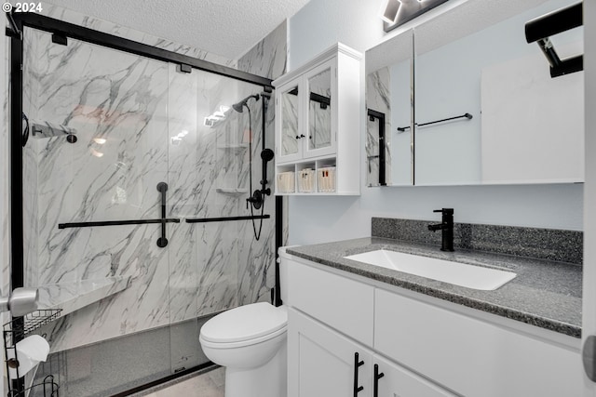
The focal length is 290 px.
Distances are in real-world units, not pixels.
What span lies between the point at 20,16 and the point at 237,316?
1.96 meters

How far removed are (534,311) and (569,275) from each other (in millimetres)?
382

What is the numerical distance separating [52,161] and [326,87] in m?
1.88

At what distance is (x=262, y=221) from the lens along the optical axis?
2416 mm

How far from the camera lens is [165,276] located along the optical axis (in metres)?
2.27

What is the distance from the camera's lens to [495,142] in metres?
1.13

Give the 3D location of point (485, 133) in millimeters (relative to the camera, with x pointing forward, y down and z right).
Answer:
(1163, -259, 746)

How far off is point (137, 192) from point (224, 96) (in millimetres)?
987

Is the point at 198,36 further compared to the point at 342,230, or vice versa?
the point at 198,36

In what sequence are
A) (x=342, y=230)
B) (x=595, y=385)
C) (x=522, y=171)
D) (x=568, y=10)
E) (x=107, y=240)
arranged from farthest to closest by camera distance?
(x=107, y=240) → (x=342, y=230) → (x=522, y=171) → (x=568, y=10) → (x=595, y=385)

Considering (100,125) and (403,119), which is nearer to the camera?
(403,119)

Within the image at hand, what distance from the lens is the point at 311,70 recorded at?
1.77m

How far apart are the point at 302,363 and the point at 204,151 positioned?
1639mm

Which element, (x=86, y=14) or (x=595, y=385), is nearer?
(x=595, y=385)

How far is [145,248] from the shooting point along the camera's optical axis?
2.29 meters

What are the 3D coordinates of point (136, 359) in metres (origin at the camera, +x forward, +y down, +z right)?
(2.02, 1.11, -1.11)

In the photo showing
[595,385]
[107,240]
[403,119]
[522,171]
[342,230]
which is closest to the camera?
[595,385]

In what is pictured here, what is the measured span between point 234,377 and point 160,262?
3.75 ft

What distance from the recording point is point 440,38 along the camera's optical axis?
1314mm

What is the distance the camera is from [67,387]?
1.75 m

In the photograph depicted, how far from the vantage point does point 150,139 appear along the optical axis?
2223 millimetres

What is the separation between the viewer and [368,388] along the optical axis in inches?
36.3

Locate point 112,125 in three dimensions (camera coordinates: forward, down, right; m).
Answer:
(2.16, -0.54, -1.37)
